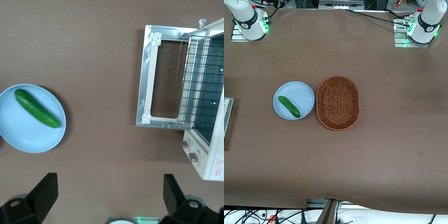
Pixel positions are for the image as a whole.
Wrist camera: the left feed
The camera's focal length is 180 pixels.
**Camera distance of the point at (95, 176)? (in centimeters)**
65 cm

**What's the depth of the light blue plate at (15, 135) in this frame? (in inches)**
24 in

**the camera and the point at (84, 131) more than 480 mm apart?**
Yes

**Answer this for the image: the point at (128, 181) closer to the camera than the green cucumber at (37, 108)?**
No

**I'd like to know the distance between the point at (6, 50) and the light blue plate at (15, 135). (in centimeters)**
27 cm

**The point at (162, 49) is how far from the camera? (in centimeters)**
53 cm

